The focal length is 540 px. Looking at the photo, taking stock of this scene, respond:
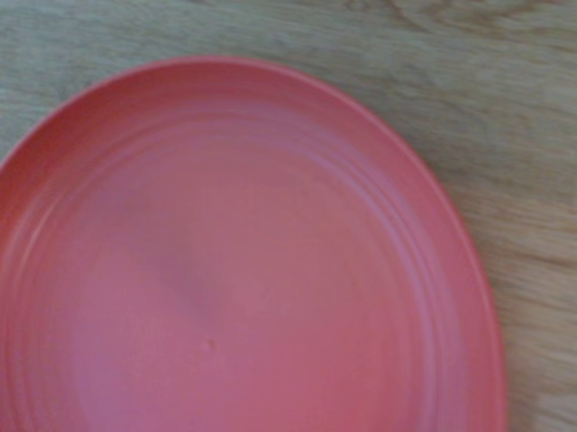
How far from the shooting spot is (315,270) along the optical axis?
8.73 inches

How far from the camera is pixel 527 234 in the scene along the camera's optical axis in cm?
21.3

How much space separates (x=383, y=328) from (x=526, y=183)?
8.1 cm

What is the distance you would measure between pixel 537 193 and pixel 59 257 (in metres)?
0.205

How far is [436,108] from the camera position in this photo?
0.222m

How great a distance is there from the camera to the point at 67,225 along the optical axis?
246 mm

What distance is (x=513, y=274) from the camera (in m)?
0.213

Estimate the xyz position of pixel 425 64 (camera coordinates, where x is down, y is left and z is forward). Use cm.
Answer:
(-6.4, -5.4, 22.4)

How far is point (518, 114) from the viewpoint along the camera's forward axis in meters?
0.216

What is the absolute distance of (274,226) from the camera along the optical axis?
22.7 centimetres

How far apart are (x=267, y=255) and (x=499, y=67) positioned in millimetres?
121

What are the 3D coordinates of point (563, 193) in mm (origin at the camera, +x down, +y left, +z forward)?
(-10, -104, 212)

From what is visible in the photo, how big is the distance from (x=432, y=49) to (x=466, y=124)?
35 mm

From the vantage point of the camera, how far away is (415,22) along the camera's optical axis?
0.227 meters

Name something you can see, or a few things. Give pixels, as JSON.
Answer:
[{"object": "plate", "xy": [234, 261]}]
